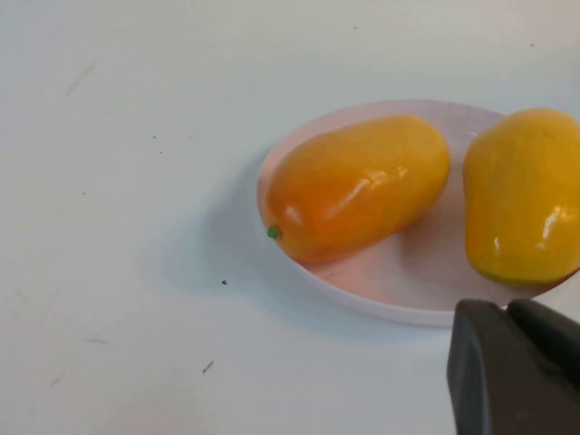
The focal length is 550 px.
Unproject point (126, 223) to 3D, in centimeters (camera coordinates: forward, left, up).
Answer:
(33.7, 9.8, 0.1)

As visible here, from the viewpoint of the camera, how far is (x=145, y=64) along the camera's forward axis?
492 mm

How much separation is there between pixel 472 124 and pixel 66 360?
283 mm

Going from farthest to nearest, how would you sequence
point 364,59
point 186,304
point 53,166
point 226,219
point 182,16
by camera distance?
point 182,16, point 364,59, point 53,166, point 226,219, point 186,304

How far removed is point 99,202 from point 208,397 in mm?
166

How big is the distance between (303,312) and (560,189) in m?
0.13

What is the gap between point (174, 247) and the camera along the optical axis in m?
0.32

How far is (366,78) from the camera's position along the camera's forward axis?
1.448 feet

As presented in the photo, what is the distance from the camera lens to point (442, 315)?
0.810 ft

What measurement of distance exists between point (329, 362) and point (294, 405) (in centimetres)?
2.6

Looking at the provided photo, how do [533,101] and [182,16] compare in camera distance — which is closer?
[533,101]

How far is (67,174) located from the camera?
0.38 metres

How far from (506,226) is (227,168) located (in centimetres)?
18.9

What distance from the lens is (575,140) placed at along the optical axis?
0.26 m

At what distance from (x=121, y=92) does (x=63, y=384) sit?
27.5 centimetres

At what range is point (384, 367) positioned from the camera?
0.25 m

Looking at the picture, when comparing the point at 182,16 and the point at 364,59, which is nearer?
the point at 364,59

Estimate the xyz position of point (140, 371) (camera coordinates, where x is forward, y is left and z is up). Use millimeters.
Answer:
(258, 69, -69)

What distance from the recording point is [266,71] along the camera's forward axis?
18.34 inches

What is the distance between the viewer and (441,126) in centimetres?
37.2

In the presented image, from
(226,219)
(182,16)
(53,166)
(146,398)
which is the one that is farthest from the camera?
(182,16)

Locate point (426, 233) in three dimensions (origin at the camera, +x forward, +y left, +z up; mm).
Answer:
(306, -78, -5)
